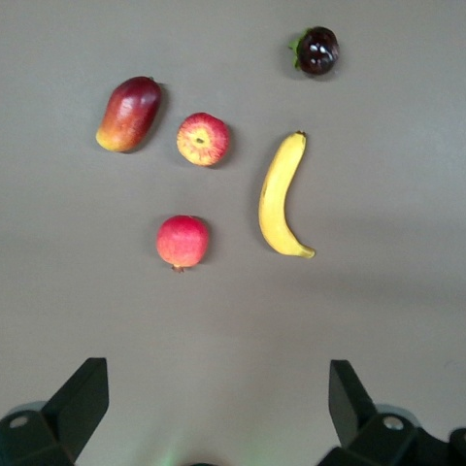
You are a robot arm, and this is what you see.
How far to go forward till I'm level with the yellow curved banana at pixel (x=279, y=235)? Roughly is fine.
41 cm
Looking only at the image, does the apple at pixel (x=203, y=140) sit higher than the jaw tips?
Yes
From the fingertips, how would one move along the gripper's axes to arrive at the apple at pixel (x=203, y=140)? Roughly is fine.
4 cm to the left, 16 cm up and 37 cm forward
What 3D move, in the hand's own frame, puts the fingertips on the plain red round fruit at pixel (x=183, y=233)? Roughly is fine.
7 cm to the left, 3 cm up and 39 cm forward
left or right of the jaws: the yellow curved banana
Right
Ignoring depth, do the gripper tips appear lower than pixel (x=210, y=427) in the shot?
No
